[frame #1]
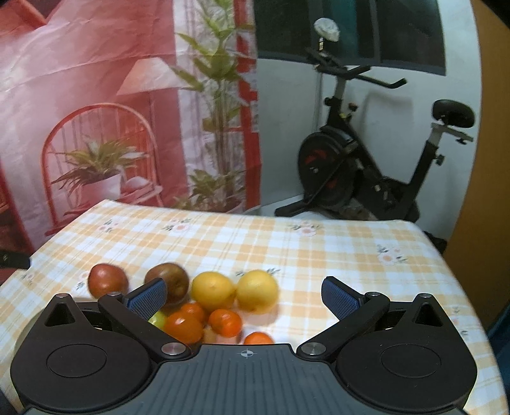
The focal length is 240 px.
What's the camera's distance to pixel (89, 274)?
~11.8in.
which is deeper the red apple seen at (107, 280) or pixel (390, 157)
Pixel (390, 157).
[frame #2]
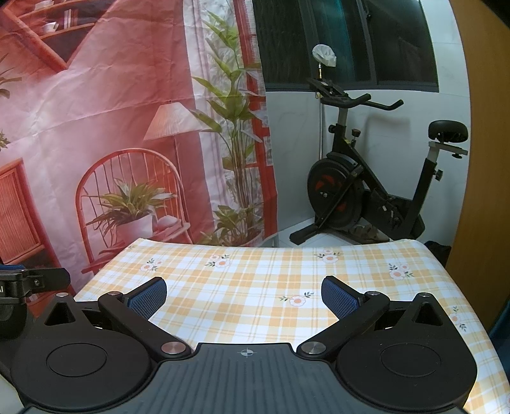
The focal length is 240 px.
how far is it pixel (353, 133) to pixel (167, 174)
~38.7in.
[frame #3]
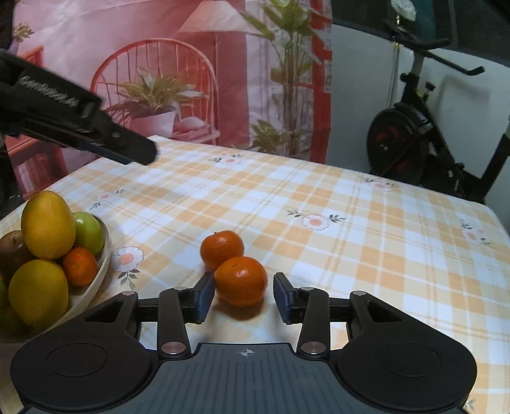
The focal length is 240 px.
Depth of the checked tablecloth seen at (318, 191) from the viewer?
~12.6in.
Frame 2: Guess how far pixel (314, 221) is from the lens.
~69.0in.
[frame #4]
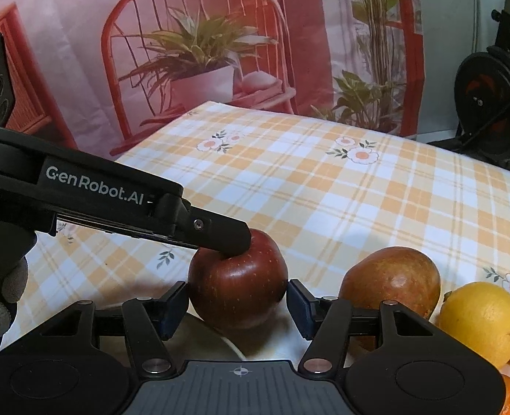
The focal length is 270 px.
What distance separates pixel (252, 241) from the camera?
~5.2in.
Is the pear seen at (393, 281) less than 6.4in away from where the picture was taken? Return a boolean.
True
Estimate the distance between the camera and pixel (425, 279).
~4.9in.
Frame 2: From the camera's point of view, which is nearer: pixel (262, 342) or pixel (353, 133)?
Pixel (262, 342).
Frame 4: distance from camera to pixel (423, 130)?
~46.5in.
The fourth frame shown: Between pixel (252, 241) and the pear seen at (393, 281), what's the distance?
~3.1in.
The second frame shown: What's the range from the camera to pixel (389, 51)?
~39.9in.
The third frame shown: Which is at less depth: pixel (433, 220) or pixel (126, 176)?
Pixel (433, 220).
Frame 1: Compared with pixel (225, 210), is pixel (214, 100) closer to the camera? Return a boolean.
True
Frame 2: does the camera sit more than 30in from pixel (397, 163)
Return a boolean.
True
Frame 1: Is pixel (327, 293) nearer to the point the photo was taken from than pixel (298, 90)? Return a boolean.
True
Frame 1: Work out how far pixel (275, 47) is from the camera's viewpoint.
~52.4in.
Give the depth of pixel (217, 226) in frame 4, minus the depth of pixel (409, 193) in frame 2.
-41.5in.
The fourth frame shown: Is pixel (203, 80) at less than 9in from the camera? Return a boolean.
False
